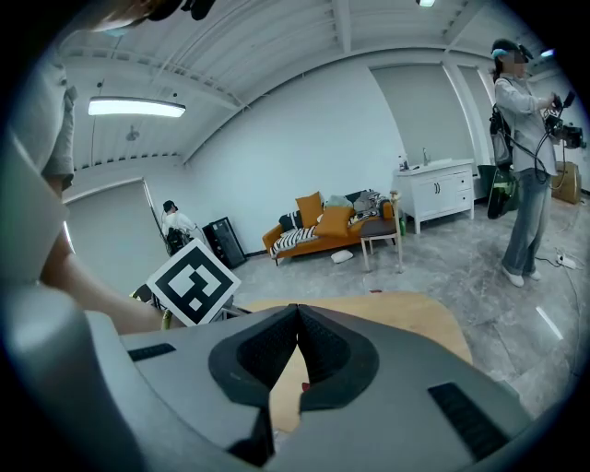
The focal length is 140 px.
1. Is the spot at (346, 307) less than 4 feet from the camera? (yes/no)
Yes
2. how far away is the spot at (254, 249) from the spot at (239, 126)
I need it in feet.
8.0 feet
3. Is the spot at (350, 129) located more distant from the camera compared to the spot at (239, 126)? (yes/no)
No
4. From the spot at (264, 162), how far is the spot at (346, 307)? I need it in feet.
7.8 feet
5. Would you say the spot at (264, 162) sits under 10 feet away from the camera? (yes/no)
Yes
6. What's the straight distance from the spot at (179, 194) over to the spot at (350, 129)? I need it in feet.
11.4 feet
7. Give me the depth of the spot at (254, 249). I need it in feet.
9.5 feet
